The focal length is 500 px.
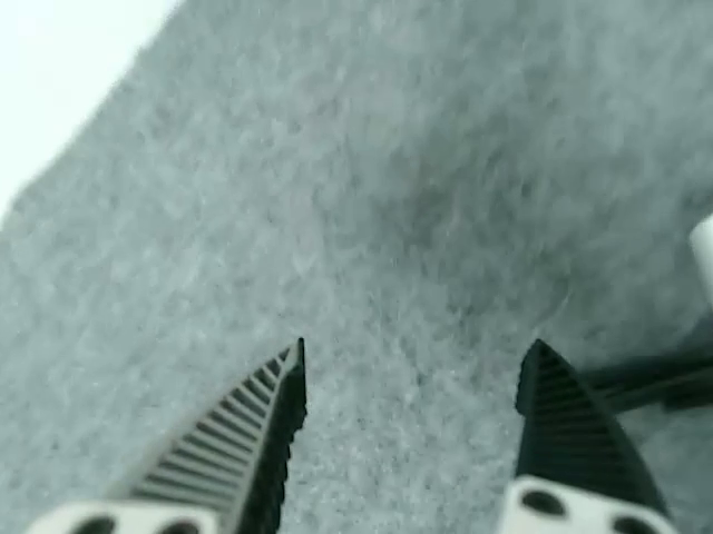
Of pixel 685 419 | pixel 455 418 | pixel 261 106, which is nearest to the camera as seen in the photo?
pixel 685 419

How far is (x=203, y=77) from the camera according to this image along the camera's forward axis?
0.250 metres

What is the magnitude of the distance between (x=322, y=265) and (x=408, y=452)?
0.081 metres

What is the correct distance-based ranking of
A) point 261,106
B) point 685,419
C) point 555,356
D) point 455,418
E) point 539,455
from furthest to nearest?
point 261,106, point 455,418, point 685,419, point 555,356, point 539,455

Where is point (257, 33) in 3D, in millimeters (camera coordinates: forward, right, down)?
(240, -46, -112)

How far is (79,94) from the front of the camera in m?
0.271

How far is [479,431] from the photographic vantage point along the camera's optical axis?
0.586ft

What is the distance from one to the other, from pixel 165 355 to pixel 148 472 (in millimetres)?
164

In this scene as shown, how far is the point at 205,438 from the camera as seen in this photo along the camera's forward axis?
3.61 inches

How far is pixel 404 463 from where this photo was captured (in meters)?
0.188

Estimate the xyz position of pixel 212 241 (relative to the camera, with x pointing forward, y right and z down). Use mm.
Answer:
(235, -67, -12)

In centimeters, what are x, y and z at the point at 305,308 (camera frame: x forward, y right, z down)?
(21.2, -2.1, 1.7)

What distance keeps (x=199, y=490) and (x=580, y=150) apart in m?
0.161

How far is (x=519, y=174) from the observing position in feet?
0.604

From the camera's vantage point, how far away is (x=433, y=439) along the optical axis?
0.185m

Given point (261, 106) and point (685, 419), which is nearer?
point (685, 419)

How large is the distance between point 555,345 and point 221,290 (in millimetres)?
143

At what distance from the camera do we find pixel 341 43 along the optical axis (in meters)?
0.221

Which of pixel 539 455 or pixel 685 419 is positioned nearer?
pixel 539 455

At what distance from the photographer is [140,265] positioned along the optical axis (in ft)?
0.822

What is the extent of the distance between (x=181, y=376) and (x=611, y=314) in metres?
0.181

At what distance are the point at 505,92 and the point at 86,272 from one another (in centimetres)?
22.2

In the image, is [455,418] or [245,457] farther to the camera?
[455,418]
